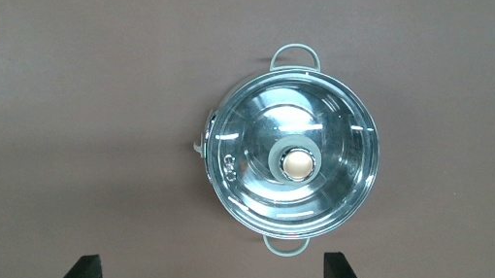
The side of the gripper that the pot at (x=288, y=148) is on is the right.
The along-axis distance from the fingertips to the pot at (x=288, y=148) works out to 12.7 in.
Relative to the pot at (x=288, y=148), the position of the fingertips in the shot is lower.
